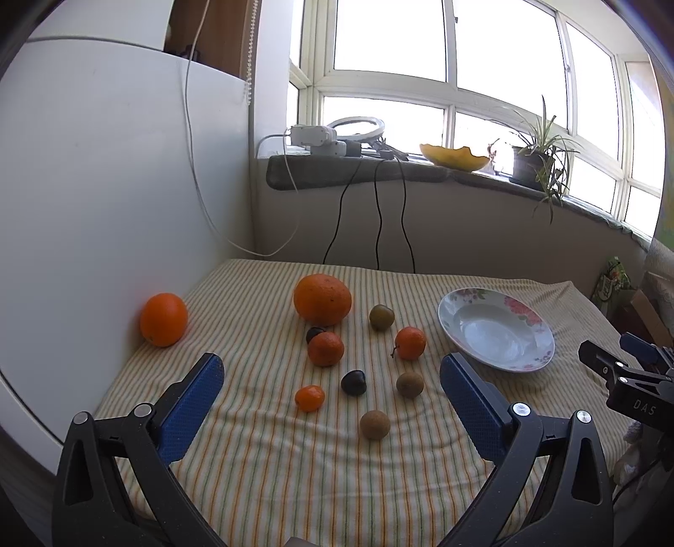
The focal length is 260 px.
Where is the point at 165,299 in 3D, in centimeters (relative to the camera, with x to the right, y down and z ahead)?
(-20.8, 2.6, 27.5)

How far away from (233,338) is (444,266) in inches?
20.82

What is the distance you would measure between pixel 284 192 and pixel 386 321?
0.405 metres

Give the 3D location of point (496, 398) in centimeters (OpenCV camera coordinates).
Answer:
(5.4, 3.9, 6.5)

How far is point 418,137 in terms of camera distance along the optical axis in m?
1.145

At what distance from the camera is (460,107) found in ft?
3.232

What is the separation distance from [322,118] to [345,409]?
1.322 meters

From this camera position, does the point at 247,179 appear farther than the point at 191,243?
Yes

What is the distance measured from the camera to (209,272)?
443 mm

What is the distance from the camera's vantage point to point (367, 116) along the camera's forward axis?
0.902 metres

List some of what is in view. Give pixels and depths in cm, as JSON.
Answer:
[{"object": "plate", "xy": [543, 337], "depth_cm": 25.7}, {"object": "probable kiwi", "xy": [374, 424], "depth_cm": 18.5}]

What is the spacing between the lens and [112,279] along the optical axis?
0.715 feet

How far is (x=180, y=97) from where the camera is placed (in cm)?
26.2

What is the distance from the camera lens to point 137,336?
0.262m

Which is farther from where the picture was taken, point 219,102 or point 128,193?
point 219,102

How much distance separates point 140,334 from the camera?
26.7 centimetres

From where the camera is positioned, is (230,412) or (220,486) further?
(230,412)

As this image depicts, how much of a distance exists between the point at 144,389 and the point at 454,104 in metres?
1.510
